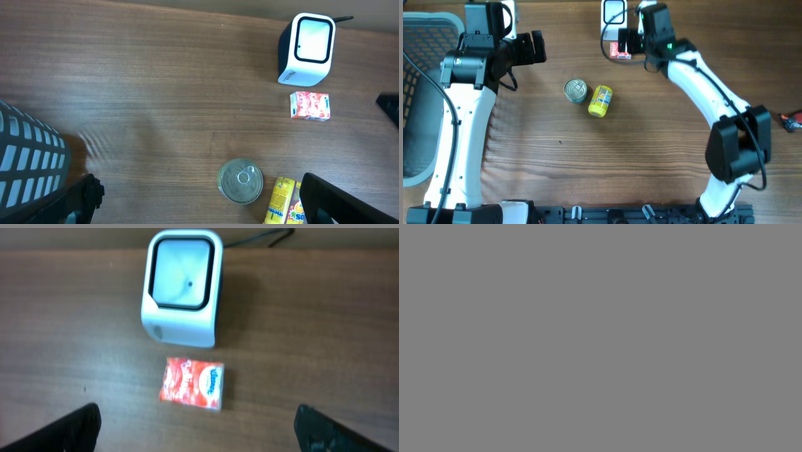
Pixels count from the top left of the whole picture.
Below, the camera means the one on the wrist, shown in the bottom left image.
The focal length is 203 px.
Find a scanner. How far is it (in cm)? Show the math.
Location: (183, 321)
Edge pixels: (144, 282), (219, 290)
Apparent size = √((219 − 144)² + (290 − 282)²) = 75 px
Real size ≈ 9.0 cm
Distance from the camera = focal length × real size / apparent size = 203 × 9.0 / 75 = 24.4 cm
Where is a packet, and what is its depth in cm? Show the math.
Location: (191, 383)
Edge pixels: (163, 379), (222, 387)
Apparent size = √((222 − 163)² + (387 − 379)²) = 60 px
Real size ≈ 7.0 cm
Distance from the camera = focal length × real size / apparent size = 203 × 7.0 / 60 = 23.7 cm
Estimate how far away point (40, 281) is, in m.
0.372
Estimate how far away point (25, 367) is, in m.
0.313
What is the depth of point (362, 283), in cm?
27.1
